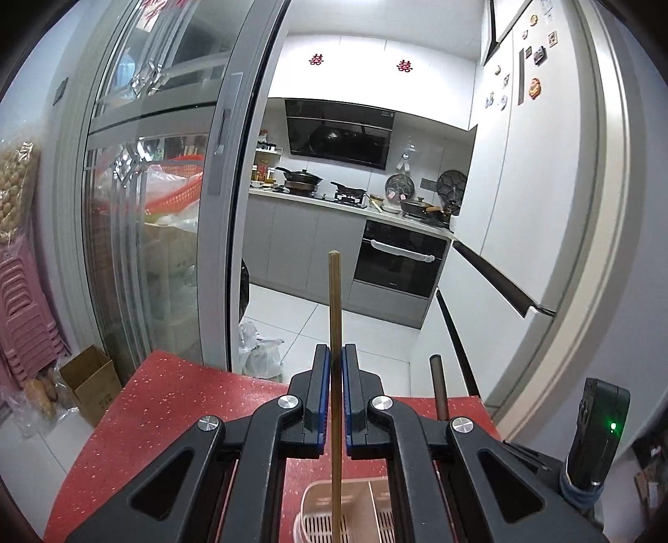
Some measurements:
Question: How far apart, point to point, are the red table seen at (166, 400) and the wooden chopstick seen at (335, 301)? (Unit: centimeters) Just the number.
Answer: 43.3

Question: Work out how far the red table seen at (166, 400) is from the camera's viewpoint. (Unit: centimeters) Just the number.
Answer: 35.7

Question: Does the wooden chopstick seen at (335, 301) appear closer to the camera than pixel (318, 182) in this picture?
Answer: yes

